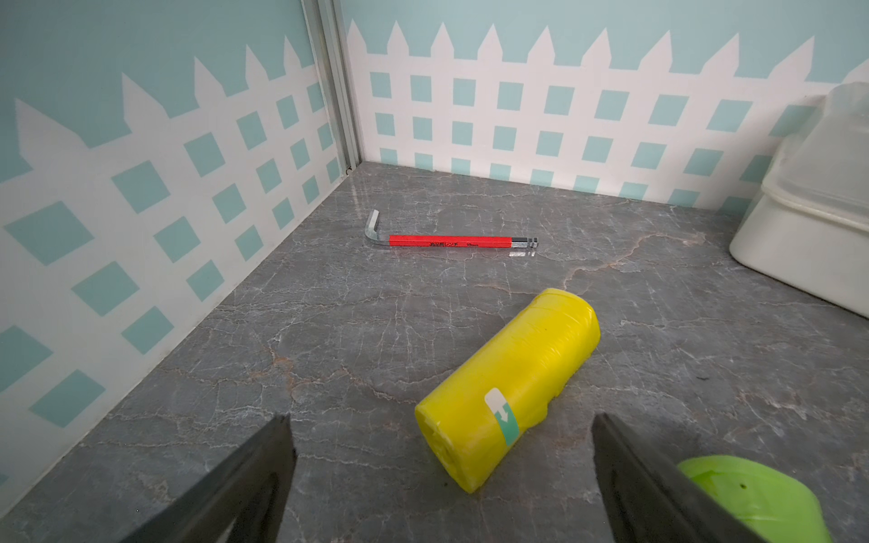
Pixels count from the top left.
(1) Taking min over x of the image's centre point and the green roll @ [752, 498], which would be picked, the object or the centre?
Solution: the centre
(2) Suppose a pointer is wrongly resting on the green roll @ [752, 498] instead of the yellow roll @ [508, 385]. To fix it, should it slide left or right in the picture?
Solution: left
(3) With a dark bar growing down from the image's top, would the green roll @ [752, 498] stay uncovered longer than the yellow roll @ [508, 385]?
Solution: yes
